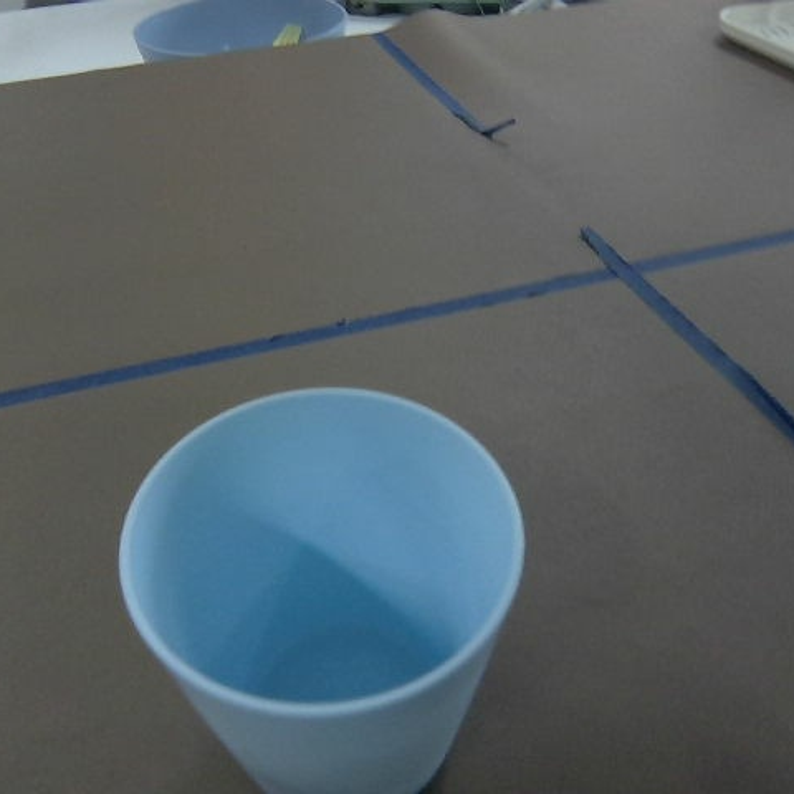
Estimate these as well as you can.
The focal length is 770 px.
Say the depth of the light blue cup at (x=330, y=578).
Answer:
210 millimeters.
